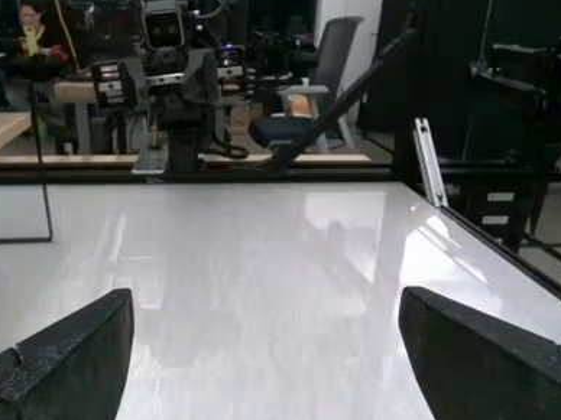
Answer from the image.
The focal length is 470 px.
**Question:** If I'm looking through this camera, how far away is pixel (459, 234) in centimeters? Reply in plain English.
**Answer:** From the look of it, pixel (459, 234) is 64.1 cm from the camera.

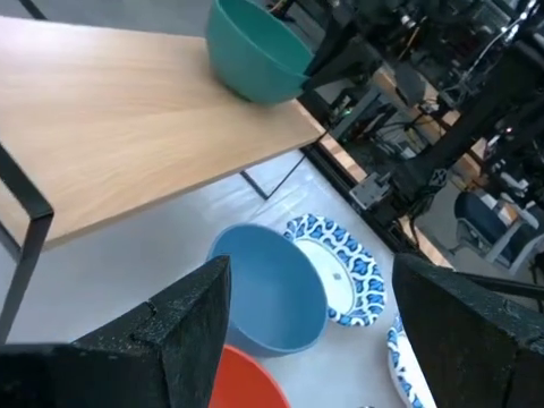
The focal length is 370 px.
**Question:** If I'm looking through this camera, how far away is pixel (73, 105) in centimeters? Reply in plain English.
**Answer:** From the look of it, pixel (73, 105) is 28.1 cm from the camera.

